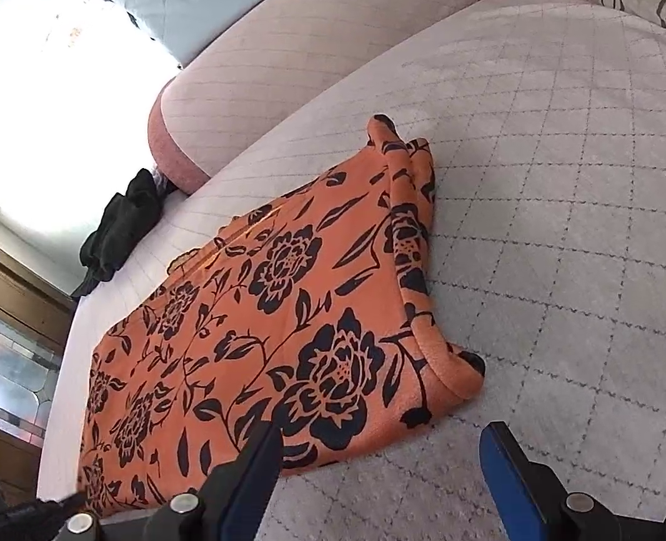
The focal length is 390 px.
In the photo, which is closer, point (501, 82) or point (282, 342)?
point (282, 342)

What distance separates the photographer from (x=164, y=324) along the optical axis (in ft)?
1.27

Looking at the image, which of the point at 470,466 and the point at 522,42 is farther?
the point at 522,42

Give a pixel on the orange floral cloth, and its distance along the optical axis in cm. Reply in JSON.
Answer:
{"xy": [271, 334], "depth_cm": 24.5}

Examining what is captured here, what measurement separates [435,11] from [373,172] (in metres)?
0.49

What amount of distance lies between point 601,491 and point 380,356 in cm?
11.8

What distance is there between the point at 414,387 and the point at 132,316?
41.3cm

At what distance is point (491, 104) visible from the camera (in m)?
0.29

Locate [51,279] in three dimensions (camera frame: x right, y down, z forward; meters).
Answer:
(-1.105, -0.010, 1.206)

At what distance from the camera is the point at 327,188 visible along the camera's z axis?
316 mm

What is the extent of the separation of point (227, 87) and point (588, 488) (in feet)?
2.50

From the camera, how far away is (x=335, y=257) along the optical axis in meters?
0.25

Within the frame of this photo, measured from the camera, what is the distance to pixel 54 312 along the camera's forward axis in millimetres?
1168

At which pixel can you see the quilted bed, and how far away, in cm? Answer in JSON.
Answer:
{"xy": [621, 233], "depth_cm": 15.3}

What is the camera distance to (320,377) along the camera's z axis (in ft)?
0.64

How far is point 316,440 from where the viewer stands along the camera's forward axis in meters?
0.17

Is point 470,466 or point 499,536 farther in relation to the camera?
point 470,466

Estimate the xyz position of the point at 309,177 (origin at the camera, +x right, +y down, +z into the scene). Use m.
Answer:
(-0.027, -0.105, 0.421)

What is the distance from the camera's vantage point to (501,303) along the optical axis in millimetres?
180
